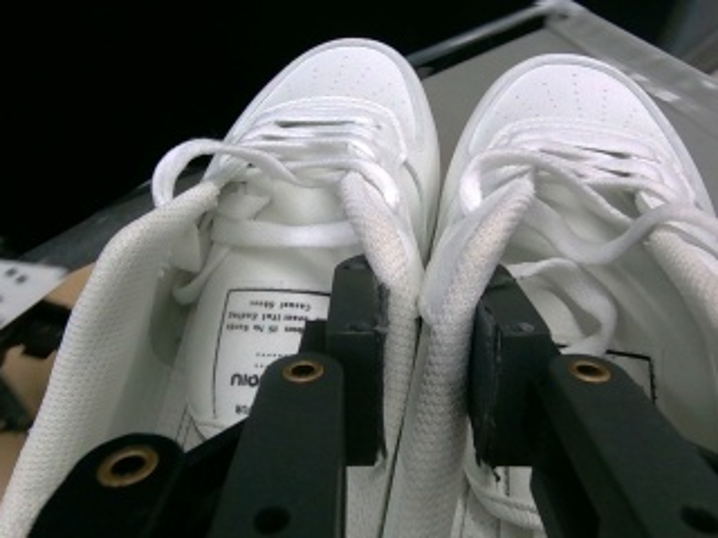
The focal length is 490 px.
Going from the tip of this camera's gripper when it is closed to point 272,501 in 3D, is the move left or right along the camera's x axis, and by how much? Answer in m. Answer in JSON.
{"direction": "left", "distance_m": 0.022}

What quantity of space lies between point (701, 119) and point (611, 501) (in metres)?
0.375

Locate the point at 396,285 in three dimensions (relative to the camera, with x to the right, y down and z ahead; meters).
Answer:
(0.007, 0.003, 0.096)

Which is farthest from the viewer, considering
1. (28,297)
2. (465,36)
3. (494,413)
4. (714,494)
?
(465,36)

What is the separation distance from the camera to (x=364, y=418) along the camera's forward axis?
3.14 inches

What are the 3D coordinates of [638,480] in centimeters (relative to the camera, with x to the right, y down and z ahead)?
(3.0, 2.3, 5.1)

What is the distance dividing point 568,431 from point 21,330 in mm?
402

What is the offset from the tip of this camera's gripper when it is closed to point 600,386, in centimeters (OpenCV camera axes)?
(2.0, 1.0, -4.6)

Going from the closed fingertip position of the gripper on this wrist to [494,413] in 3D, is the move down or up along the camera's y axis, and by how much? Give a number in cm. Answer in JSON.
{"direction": "down", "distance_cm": 1.7}

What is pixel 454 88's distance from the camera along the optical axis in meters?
0.363

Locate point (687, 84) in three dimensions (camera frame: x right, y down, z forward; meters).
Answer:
(0.239, -0.135, 0.343)

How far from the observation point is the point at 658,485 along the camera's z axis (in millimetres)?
50

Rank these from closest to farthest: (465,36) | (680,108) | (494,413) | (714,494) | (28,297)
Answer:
(714,494) < (494,413) < (28,297) < (680,108) < (465,36)

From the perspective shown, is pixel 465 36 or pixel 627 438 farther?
pixel 465 36

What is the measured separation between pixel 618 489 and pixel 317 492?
0.105 feet

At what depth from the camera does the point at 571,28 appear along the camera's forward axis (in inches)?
15.49

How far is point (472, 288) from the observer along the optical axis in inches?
3.52

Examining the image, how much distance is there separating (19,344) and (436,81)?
1.197ft

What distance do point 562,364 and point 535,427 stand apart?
0.039 feet

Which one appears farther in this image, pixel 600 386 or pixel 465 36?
pixel 465 36

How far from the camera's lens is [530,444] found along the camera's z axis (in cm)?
7.7

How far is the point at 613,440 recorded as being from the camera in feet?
0.185

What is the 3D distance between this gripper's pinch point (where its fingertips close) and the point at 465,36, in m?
0.356

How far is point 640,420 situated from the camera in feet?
0.196

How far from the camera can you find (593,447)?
0.056m
